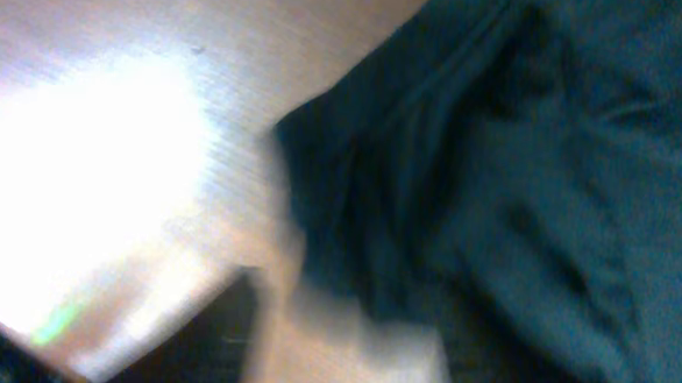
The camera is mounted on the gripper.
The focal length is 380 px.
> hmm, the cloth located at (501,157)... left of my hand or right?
right
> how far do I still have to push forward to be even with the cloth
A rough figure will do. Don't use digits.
eight centimetres
